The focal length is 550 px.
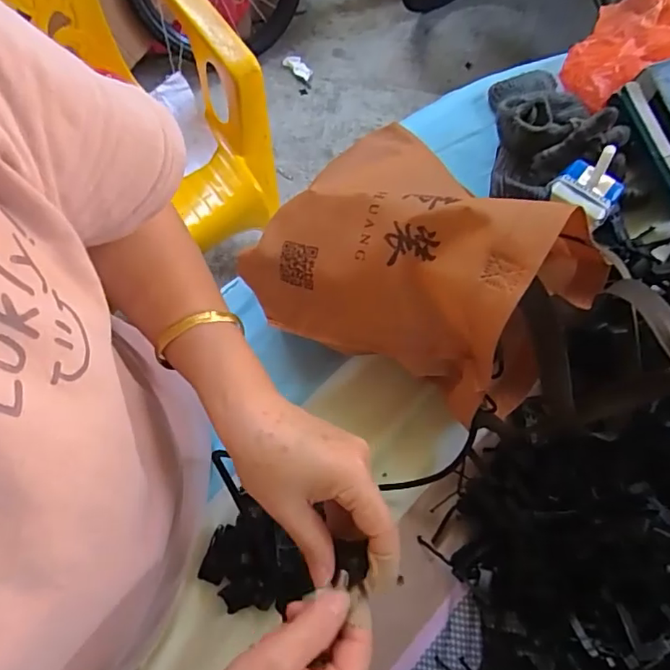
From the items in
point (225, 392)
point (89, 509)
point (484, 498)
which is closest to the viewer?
point (89, 509)

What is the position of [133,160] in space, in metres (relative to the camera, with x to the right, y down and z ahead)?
(-0.101, -0.087, 0.272)

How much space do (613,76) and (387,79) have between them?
128.0cm

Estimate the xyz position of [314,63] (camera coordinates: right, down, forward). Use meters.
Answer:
(-0.065, -0.831, 1.689)

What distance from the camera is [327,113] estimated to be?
1.700 m

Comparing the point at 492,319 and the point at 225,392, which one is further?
the point at 492,319

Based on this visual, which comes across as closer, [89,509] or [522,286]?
[89,509]

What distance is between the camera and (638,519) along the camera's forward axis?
15.89 inches

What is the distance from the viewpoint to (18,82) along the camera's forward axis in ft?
0.660

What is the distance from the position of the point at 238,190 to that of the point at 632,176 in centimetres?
69.0

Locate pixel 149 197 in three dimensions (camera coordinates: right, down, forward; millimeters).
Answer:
(-102, -76, 300)

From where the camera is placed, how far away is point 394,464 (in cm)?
50.1

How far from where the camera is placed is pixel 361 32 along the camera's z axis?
5.957ft

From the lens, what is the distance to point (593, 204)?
0.470 m

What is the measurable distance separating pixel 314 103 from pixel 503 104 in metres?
1.240

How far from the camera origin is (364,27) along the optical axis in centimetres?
181.9

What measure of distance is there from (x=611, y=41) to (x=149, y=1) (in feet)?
4.549

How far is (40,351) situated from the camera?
0.202 meters

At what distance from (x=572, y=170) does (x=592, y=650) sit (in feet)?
1.253

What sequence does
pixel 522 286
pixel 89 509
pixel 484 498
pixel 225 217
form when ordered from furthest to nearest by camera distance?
1. pixel 225 217
2. pixel 484 498
3. pixel 522 286
4. pixel 89 509

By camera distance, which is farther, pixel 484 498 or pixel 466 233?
pixel 484 498

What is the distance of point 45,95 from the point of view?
0.213 metres

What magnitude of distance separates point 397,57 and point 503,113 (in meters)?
1.354
